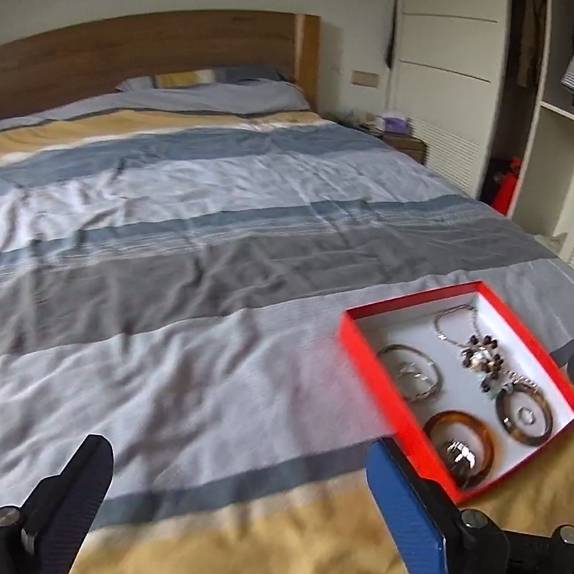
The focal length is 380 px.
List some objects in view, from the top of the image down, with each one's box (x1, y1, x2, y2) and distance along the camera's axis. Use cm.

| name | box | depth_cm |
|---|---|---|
| striped pillow | [116, 65, 289, 92] | 135.0 |
| wooden nightstand | [380, 133, 427, 165] | 153.2 |
| red bag | [491, 158, 522, 215] | 128.5 |
| brown bangle | [495, 381, 553, 447] | 29.7 |
| brown bangle | [423, 410, 495, 489] | 25.8 |

